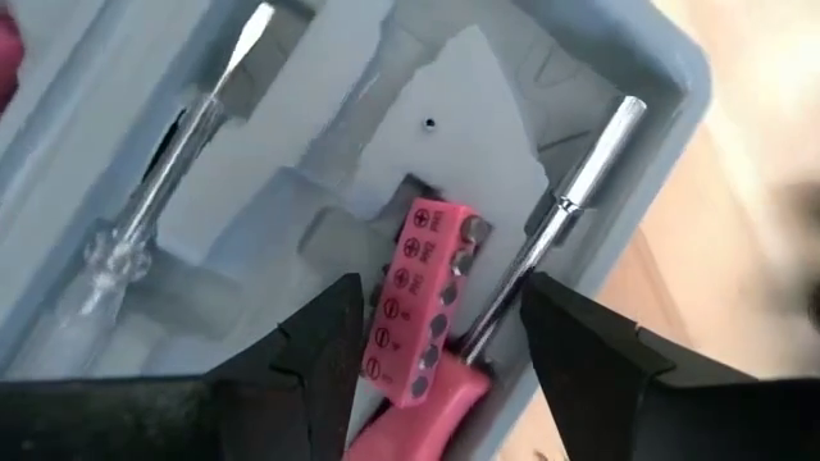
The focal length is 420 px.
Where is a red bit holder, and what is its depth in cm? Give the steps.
Location: (445, 229)
Opposite edges: (384, 392), (455, 205)
Size in the image = sqrt((455 - 384)^2 + (392 - 205)^2) = 200 px
Real size: about 5.0 cm
Depth = focal length * real size / size in the image = 420 * 5.0 / 200 = 10.5 cm
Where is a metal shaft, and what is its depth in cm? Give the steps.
Location: (573, 191)
Opposite edges: (460, 356), (639, 99)
Size in the image = sqrt((639 - 460)^2 + (356 - 99)^2) = 313 px
Real size: about 8.3 cm
Depth = focal length * real size / size in the image = 420 * 8.3 / 313 = 11.1 cm
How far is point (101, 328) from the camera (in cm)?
10.4
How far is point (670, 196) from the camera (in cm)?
14.1
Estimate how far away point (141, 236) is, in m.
0.102
